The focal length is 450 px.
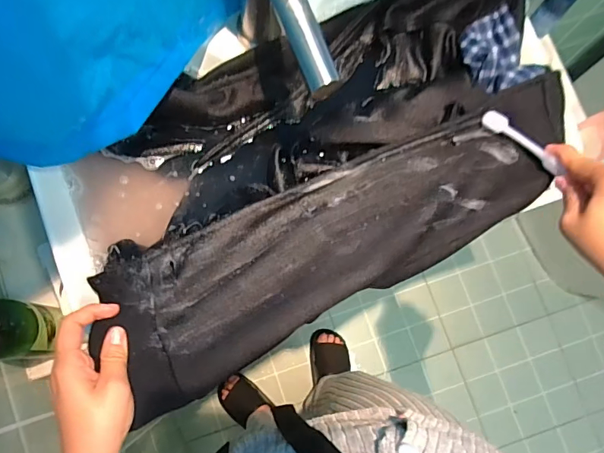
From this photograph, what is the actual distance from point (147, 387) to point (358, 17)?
17.58 inches

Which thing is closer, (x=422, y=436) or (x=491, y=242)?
(x=422, y=436)

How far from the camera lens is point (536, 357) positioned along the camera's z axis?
136.6cm

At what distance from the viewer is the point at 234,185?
506mm

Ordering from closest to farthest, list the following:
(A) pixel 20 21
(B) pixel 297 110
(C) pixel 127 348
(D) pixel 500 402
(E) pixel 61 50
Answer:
(A) pixel 20 21, (E) pixel 61 50, (C) pixel 127 348, (B) pixel 297 110, (D) pixel 500 402

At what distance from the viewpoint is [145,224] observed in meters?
0.486

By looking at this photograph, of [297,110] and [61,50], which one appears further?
[297,110]

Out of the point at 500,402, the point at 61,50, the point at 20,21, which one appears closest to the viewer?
the point at 20,21

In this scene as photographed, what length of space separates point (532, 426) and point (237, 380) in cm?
87.3

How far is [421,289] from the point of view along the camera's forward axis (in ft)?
4.542

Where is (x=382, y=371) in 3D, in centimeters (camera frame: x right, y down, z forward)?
(23.6, 43.8, 133.2)

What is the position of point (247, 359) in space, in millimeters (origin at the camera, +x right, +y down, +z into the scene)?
(-48, 117, 380)

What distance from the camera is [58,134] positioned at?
0.389 m

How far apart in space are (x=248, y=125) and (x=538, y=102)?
0.288 meters

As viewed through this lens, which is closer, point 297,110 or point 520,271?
point 297,110

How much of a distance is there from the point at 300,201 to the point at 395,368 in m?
1.009

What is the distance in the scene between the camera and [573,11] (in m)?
0.939

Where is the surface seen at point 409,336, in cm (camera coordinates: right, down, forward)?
(31.5, 33.4, 135.0)

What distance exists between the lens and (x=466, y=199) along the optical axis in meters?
0.477

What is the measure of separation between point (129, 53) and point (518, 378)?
1376mm

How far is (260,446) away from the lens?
0.455 m

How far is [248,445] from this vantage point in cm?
45.3

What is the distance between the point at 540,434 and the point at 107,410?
1.384 metres
